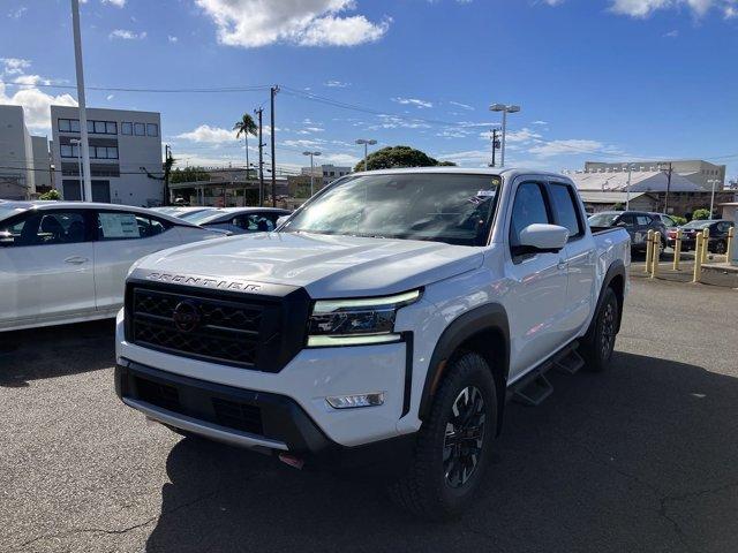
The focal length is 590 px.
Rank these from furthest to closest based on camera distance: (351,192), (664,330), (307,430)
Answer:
(664,330) > (351,192) > (307,430)

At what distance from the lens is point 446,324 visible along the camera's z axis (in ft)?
9.16

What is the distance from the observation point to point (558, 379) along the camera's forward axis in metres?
5.60

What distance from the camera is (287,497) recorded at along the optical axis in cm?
327

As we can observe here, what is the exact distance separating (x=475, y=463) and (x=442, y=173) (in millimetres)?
1992

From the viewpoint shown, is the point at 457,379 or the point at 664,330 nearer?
the point at 457,379

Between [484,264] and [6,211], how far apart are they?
5.21m

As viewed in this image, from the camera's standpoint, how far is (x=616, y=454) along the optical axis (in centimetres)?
394

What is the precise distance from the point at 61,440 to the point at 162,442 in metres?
0.68

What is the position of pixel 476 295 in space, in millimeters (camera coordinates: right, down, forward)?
(561, 99, 3066)

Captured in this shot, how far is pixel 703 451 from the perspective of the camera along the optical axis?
4.03m

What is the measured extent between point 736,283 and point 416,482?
12.4 m

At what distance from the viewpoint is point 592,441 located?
413 cm

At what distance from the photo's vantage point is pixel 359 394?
2.50 meters

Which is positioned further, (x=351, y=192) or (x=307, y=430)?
(x=351, y=192)

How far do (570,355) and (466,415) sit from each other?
273 cm

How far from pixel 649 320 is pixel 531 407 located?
196 inches

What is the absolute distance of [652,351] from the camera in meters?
6.71

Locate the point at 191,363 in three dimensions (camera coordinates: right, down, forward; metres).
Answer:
(-0.82, 0.40, 2.74)

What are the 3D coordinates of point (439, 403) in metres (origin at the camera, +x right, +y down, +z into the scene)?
(0.34, 0.60, 2.79)

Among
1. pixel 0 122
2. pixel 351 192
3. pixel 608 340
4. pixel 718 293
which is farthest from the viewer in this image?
pixel 0 122

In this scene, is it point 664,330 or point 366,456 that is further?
point 664,330

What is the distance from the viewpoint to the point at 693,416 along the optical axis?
470 centimetres
